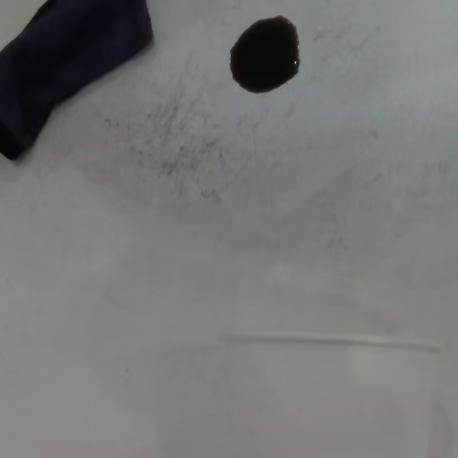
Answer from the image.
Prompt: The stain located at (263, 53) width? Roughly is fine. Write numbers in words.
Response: thirty-four millimetres

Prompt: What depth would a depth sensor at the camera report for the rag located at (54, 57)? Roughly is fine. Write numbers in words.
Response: three hundred twenty millimetres

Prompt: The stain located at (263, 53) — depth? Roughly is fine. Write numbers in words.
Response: two hundred seventy-eight millimetres

